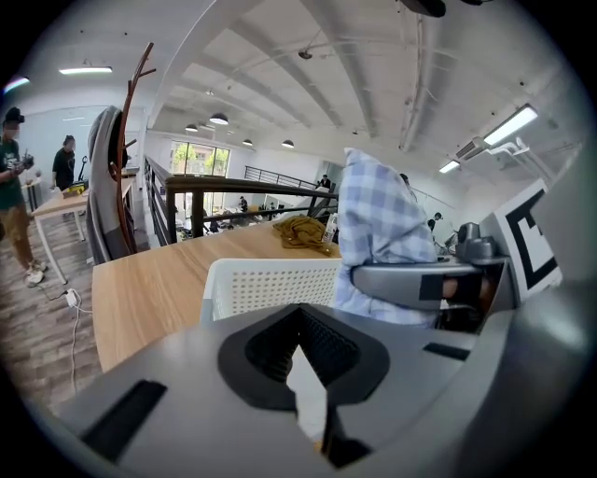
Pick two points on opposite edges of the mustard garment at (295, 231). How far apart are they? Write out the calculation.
Physical span ≈ 34.1 cm
Edge pixels: (273, 228), (323, 236)
Span in pixels = sqrt((323 - 273)^2 + (236 - 228)^2) = 51 px
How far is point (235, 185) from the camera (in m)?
0.790
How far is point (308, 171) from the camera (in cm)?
592.9
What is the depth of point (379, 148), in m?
4.405
